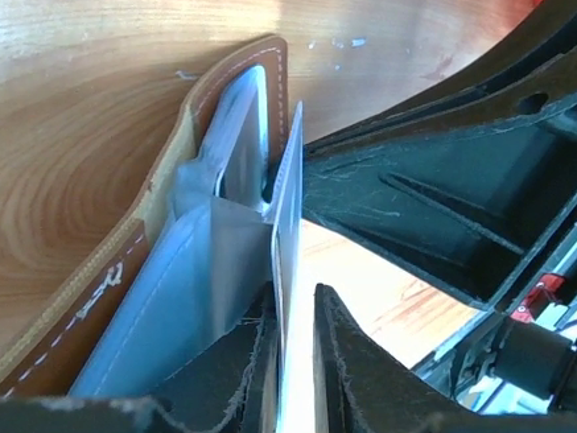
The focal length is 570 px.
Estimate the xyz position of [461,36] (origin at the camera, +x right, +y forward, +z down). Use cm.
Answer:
(8.1, 26.6, -8.4)

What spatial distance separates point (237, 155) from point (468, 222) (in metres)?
0.071

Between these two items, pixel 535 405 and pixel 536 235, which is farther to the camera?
pixel 535 405

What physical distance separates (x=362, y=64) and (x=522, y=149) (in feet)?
0.244

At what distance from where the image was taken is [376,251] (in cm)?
17.5

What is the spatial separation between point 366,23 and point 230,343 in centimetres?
14.4

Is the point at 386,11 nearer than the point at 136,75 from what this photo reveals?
No

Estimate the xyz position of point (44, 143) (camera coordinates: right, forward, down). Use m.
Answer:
(-0.053, 0.126, -0.016)

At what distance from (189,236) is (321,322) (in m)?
0.032

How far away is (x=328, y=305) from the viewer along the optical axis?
0.122 m

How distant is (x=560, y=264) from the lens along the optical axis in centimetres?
16.5

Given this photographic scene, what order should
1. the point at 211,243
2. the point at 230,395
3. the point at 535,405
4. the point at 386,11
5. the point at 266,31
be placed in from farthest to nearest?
the point at 535,405 > the point at 386,11 > the point at 266,31 > the point at 211,243 > the point at 230,395

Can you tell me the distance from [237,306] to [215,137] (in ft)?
0.140

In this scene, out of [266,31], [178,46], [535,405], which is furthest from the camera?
[535,405]

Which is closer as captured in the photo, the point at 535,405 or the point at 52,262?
the point at 52,262

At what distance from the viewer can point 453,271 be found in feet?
0.581

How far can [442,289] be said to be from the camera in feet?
0.572

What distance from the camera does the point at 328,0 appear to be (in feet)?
0.600

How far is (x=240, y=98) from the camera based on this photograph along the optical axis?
155 millimetres

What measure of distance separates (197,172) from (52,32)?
0.136ft

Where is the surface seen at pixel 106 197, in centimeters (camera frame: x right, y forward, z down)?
(-4.6, 14.4, -0.5)

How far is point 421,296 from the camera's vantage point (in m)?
0.357

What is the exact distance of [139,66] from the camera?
13.8cm
